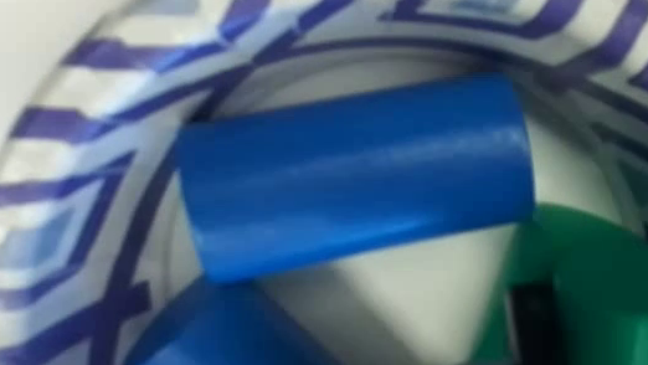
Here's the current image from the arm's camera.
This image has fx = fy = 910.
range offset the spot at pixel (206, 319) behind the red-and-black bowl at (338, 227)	Red-and-black bowl not visible
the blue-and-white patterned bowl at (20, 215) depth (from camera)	153 mm
